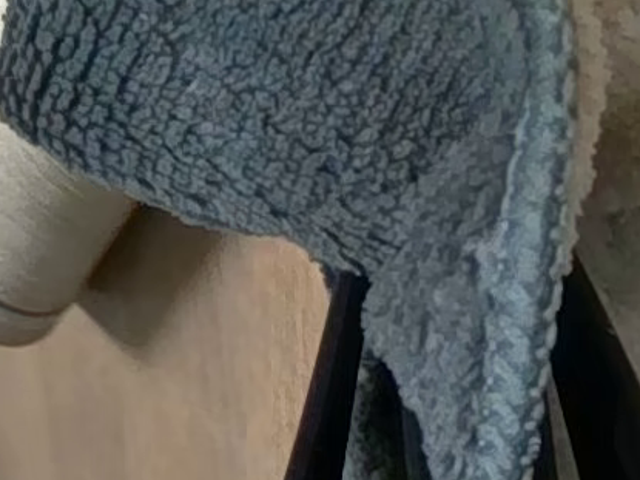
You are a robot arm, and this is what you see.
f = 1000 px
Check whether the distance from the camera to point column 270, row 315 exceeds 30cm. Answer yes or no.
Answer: Yes.
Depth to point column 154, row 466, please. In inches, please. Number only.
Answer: 21.8
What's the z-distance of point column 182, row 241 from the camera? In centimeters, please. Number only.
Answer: 46.4
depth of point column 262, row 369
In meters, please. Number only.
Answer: 0.427
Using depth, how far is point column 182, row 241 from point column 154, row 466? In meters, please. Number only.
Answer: 0.157
